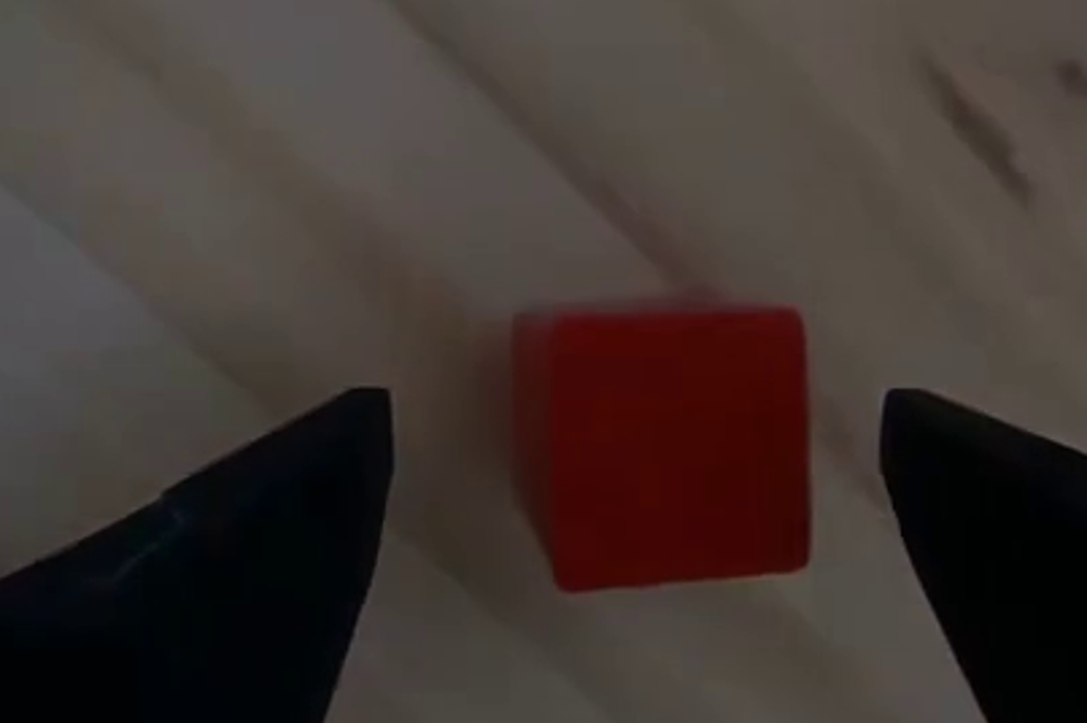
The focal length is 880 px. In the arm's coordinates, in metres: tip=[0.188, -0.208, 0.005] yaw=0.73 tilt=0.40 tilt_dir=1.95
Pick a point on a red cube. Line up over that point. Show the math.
Red cube: at (664, 446)
Going straight down, the gripper lands at: (645, 420)
Gap right in the image ≈ -0.003 m
Gap up in the image ≈ 0.001 m
Image right, in the arm's axes = (cos(yaw), sin(yaw)) = (cos(0.73), sin(0.73)) = (0.745, 0.667)
Image up, in the arm's axes = (-sin(yaw), cos(yaw)) = (-0.667, 0.745)
Move = gap right * image right + gap up * image up = -0.003 * (0.745, 0.667) + 0.001 * (-0.667, 0.745) = (-0.003, -0.001) m
New position = tip + move = (0.188, -0.208) + (-0.003, -0.001) = (0.185, -0.209) m
Distance to move = sqrt((-0.003)^2 + (-0.001)^2) = 0.003 m
Already lined up (within 0.02 m)? 0.003 < 0.02, so yes
